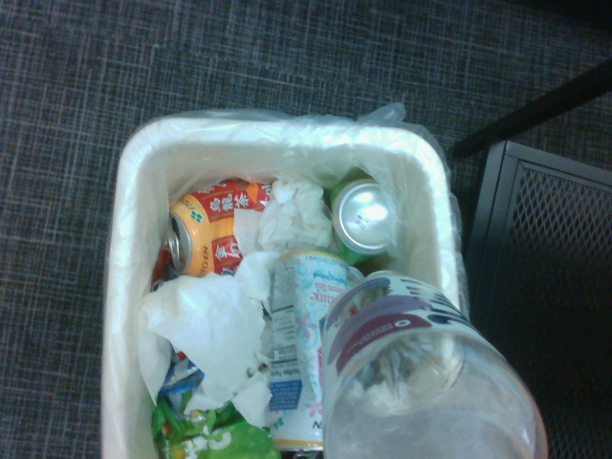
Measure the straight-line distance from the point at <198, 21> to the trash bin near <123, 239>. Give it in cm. 32.4 centimetres
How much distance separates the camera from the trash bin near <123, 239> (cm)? 40.4 centimetres
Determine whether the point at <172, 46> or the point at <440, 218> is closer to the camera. The point at <440, 218>
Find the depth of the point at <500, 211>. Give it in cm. 64.3 centimetres
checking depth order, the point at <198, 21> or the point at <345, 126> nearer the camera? The point at <345, 126>
